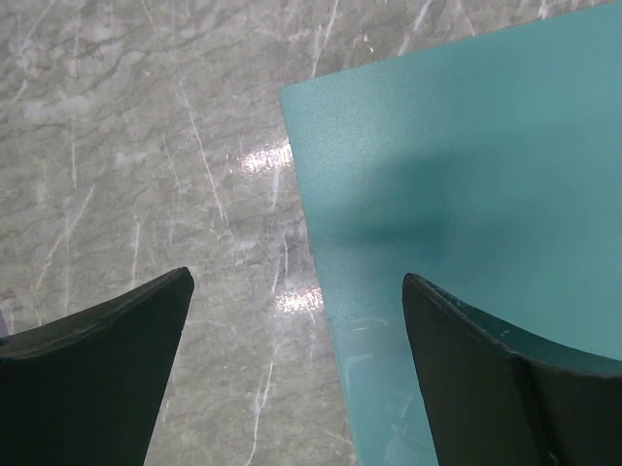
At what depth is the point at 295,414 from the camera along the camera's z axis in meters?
0.264

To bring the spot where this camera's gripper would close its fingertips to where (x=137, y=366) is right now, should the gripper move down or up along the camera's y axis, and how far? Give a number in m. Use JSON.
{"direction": "down", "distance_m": 0.019}

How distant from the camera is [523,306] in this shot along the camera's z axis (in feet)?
0.749

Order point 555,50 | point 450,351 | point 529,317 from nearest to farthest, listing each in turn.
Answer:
point 450,351 → point 555,50 → point 529,317

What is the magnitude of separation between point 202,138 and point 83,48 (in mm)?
97

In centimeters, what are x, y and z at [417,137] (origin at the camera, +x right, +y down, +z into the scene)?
(6.3, -5.7, 22.1)

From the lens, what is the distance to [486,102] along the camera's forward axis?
0.212 metres

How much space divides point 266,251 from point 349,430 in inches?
5.37

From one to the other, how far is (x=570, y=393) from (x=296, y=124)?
20.2 cm

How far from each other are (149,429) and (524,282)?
21.2 cm

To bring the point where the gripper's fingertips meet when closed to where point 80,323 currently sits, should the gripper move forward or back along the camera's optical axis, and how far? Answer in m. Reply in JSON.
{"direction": "back", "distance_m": 0.060}

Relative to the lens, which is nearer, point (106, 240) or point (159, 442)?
point (106, 240)

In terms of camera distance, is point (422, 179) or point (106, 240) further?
point (106, 240)

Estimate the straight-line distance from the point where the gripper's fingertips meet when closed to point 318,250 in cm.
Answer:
9.3

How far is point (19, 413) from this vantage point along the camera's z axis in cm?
6.4

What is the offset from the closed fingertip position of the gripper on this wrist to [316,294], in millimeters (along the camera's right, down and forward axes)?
(10, 21, 97)

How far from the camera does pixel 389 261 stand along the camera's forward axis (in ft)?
0.774

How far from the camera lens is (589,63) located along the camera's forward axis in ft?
0.660

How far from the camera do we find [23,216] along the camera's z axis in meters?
0.268

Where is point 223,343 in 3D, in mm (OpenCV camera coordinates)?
(-60, 75, 263)

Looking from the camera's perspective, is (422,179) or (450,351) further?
(422,179)

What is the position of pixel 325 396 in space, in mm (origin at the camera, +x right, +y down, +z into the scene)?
(11, 110, 259)

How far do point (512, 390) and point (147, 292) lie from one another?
0.098 m

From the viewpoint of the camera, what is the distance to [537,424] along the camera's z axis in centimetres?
6.2

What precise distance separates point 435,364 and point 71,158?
26.1 cm

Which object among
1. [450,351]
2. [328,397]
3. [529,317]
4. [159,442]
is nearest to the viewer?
[450,351]

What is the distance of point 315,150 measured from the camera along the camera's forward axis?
9.08 inches
